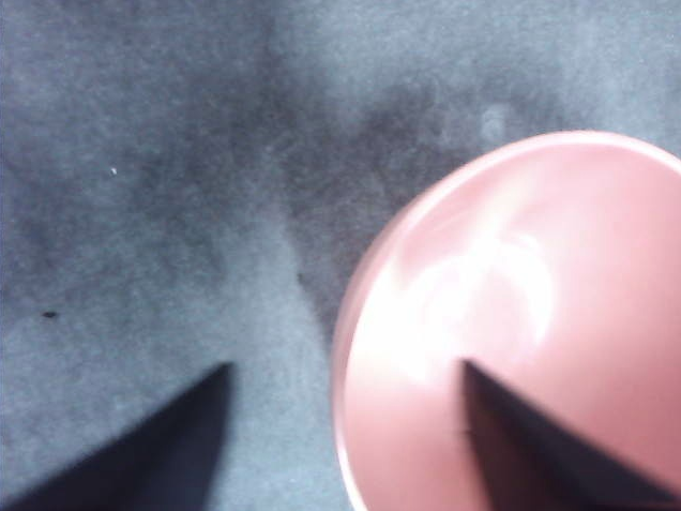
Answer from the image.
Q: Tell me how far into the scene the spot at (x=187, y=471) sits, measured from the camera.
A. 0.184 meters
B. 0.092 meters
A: B.
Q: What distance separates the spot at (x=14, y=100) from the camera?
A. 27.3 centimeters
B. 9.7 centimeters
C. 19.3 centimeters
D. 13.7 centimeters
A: D.
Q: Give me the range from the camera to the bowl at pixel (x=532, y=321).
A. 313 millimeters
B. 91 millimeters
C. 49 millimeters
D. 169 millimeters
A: D.
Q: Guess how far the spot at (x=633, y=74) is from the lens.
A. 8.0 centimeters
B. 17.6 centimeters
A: B.
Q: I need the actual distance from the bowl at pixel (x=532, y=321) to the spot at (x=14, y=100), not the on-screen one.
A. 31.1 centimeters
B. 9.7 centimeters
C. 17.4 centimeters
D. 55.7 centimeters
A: C.
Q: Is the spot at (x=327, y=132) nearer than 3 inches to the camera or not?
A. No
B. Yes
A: A.
